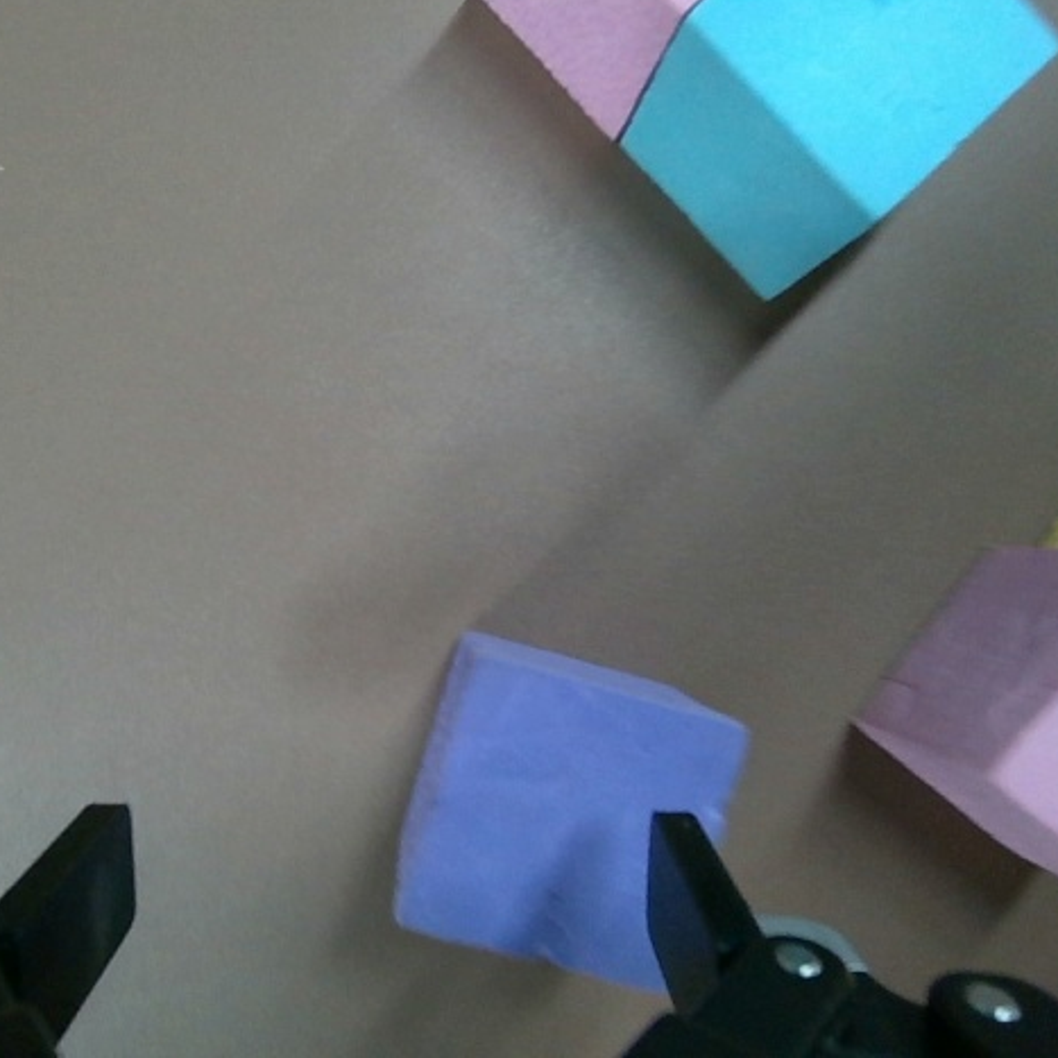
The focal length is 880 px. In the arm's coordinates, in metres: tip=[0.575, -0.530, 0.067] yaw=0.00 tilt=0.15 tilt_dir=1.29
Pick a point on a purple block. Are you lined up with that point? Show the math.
Purple block: at (553, 762)
Going straight down, the gripper lands at: (398, 770)
Error right in the picture: about 0.033 m
Error up in the picture: about 0.013 m
Picture right, in the arm's axes = (cos(yaw), sin(yaw)) = (cos(0.00), sin(0.00)) = (1.000, 0.000)
Picture up, in the arm's axes = (-sin(yaw), cos(yaw)) = (0.000, 1.000)
Move = error right * picture right + error up * picture up = 0.033 * (1.000, 0.000) + 0.013 * (0.000, 1.000) = (0.033, 0.013) m
Goal = tip + move = (0.575, -0.530) + (0.033, 0.013) = (0.608, -0.517) m
Distance to move = sqrt(0.033^2 + 0.013^2) = 0.035 m
Lined up (within 0.02 m)? 0.035 >= 0.02, so no
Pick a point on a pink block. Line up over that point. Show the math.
Pink block: at (599, 28)
Going straight down, the gripper lands at: (398, 770)
Error right in the picture: about 0.052 m
Error up in the picture: about 0.185 m
Picture right, in the arm's axes = (cos(yaw), sin(yaw)) = (cos(0.00), sin(0.00)) = (1.000, 0.000)
Picture up, in the arm's axes = (-sin(yaw), cos(yaw)) = (0.000, 1.000)
Move = error right * picture right + error up * picture up = 0.052 * (1.000, 0.000) + 0.185 * (0.000, 1.000) = (0.052, 0.185) m
Goal = tip + move = (0.575, -0.530) + (0.052, 0.185) = (0.627, -0.345) m
Distance to move = sqrt(0.052^2 + 0.185^2) = 0.192 m
Already lined up (within 0.02 m)? 0.192 >= 0.02, so no
